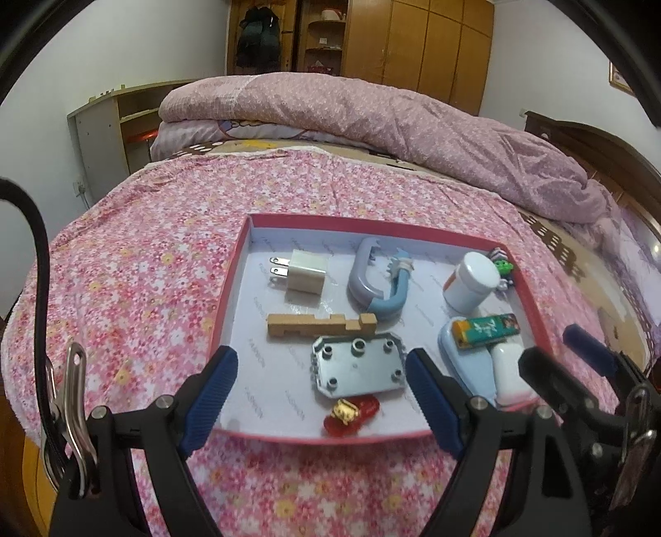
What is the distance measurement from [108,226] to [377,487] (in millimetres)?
402

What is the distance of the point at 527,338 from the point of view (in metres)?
0.189

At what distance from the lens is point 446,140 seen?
55.5cm

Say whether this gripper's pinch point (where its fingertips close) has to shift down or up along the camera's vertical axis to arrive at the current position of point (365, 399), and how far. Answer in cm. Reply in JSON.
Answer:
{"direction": "down", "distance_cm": 4.3}

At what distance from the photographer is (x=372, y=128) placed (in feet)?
1.835

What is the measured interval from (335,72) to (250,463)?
10.649 ft

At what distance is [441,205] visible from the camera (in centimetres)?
38.2

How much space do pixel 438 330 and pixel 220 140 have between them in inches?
27.97

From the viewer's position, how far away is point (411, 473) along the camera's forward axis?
0.415 ft

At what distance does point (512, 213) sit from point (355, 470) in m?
0.540

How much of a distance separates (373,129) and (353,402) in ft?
2.088

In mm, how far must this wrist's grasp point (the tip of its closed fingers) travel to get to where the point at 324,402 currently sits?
49

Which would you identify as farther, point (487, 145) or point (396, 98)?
point (396, 98)

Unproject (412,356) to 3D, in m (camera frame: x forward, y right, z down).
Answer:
(0.107, 0.042, 0.034)

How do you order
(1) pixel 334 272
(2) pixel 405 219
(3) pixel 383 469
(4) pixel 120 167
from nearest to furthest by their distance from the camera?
(3) pixel 383 469 → (1) pixel 334 272 → (2) pixel 405 219 → (4) pixel 120 167

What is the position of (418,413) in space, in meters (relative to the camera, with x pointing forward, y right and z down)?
(0.152, 0.069, 0.092)

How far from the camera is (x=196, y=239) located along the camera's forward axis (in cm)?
22.2

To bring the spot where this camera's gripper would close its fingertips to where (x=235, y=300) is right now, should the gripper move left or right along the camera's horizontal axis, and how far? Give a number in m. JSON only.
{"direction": "left", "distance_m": 0.065}

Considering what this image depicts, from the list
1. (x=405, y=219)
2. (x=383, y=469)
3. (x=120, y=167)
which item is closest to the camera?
(x=383, y=469)

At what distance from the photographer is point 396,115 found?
56.5cm

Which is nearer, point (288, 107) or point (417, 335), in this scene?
point (417, 335)

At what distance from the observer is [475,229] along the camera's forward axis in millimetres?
308

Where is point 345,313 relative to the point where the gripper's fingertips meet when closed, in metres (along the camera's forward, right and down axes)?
(0.063, 0.019, -0.011)

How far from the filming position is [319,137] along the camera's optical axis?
606mm

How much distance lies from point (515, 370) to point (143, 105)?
168.1 centimetres

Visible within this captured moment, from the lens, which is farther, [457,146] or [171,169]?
[457,146]

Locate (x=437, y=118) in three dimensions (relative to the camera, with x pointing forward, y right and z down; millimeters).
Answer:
(575, 345, -484)
